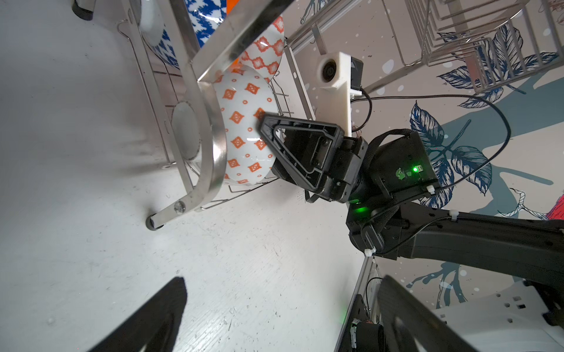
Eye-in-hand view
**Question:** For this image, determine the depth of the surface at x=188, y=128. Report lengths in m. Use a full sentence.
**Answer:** The scene depth at the surface at x=188, y=128 is 0.158 meters.

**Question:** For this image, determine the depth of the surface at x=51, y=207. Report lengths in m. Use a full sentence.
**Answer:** The scene depth at the surface at x=51, y=207 is 0.161 meters.

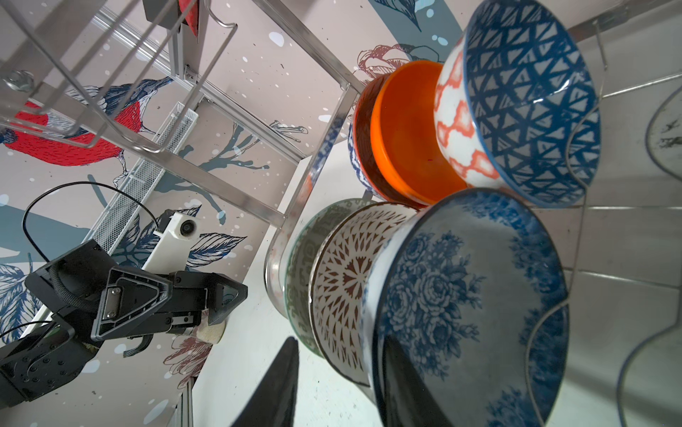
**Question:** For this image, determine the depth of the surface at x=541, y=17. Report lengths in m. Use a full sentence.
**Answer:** The scene depth at the surface at x=541, y=17 is 0.147 meters.

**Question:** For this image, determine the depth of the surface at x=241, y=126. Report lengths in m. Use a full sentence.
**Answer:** The scene depth at the surface at x=241, y=126 is 0.794 meters.

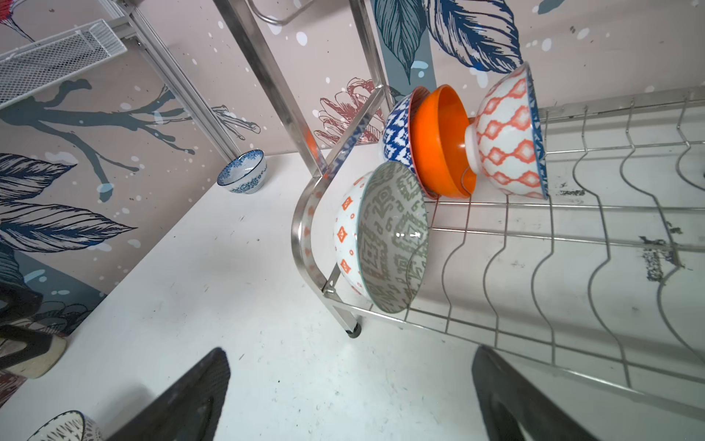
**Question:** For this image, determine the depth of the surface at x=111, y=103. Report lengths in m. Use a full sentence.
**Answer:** The scene depth at the surface at x=111, y=103 is 0.560 meters.

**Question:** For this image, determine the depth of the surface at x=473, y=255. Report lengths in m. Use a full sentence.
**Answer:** The scene depth at the surface at x=473, y=255 is 0.279 meters.

